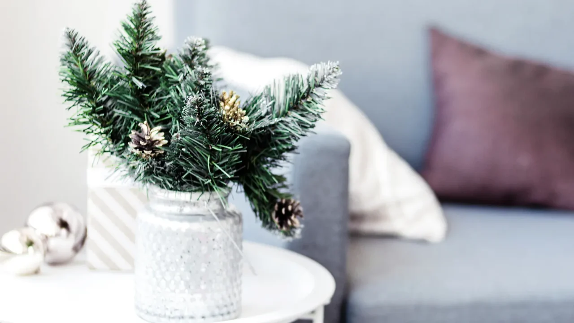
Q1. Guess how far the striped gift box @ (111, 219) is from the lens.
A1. around 1312 mm

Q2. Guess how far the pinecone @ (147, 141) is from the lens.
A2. around 1004 mm

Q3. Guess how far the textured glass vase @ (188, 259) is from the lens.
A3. around 1053 mm

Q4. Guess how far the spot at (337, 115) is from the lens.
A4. around 1830 mm

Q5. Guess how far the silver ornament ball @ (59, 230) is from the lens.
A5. around 1341 mm

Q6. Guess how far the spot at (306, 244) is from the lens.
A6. around 1466 mm

